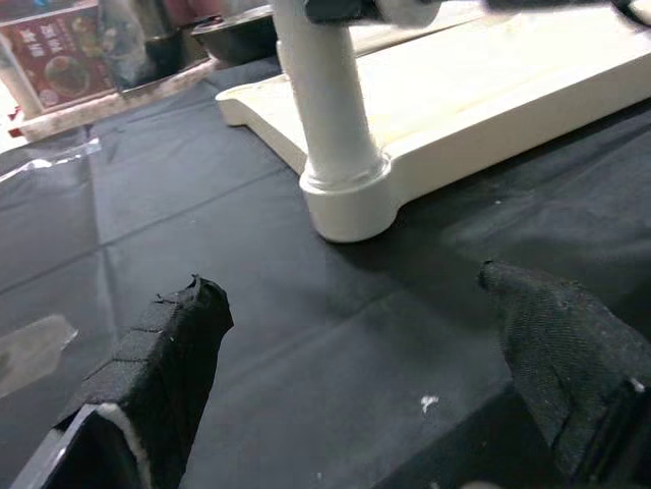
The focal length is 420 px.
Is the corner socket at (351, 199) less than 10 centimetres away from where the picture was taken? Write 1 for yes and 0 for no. 0
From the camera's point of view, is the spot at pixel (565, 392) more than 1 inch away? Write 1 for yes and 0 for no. 1
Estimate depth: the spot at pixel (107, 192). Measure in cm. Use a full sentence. Relative to the camera, the spot at pixel (107, 192) sits at a depth of 40.4 centimetres.
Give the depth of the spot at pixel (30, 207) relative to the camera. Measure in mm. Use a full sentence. Along the camera's viewing axis, the spot at pixel (30, 207) is 421 millimetres out.
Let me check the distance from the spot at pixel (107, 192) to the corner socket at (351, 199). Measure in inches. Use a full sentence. The real-world distance between the spot at pixel (107, 192) and the corner socket at (351, 199) is approximately 11.7 inches.
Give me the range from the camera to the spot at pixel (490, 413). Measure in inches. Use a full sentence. In this image, the depth of the spot at pixel (490, 413) is roughly 5.5 inches.
